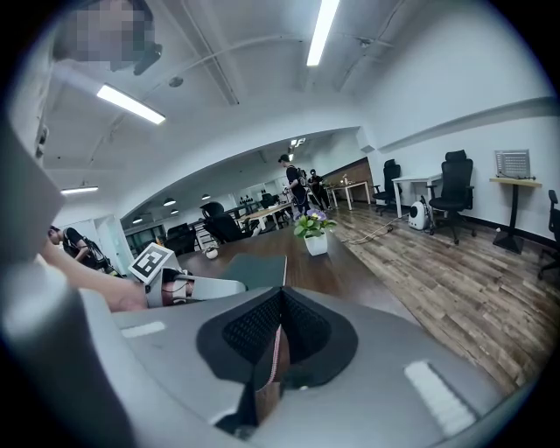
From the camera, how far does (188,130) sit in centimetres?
234.4

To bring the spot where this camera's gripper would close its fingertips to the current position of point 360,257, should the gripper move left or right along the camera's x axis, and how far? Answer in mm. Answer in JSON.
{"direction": "right", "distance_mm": 974}

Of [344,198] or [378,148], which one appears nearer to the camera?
[378,148]

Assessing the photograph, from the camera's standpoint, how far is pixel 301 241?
22.12 inches

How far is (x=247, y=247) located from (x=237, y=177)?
14.257 ft

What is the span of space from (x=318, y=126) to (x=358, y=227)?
2.286 meters

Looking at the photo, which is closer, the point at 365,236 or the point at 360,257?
the point at 360,257

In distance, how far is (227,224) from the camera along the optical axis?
1204mm

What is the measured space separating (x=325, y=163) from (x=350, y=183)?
64.76 inches

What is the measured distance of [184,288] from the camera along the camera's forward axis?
5.58 inches

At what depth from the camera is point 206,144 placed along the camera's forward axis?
8.190ft

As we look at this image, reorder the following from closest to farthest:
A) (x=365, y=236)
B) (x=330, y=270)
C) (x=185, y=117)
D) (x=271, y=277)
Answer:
(x=330, y=270), (x=271, y=277), (x=365, y=236), (x=185, y=117)

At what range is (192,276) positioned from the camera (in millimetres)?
156

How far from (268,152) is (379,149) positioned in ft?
11.274

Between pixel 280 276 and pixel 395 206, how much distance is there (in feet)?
10.892

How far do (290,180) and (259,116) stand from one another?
164.1 cm

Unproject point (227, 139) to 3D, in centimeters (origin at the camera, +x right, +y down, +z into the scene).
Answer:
(-119.0, -182.4, 249.9)

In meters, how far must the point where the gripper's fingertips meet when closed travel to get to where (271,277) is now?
0.265

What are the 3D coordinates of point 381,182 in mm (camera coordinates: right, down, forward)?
(2346, -952, 2632)

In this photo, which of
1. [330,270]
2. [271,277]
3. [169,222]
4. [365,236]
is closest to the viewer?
[330,270]

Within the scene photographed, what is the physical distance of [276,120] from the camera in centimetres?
241.9

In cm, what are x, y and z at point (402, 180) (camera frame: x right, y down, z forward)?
(198.1, -69.2, 168.0)

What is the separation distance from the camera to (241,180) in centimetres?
449.8

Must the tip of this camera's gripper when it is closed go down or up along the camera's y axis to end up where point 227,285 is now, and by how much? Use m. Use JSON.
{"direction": "down", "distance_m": 0.033}

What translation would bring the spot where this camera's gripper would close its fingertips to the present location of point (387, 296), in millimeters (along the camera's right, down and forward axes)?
(193, 78, 73)

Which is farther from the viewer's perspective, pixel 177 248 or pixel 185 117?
pixel 185 117

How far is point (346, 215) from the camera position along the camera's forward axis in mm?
3184
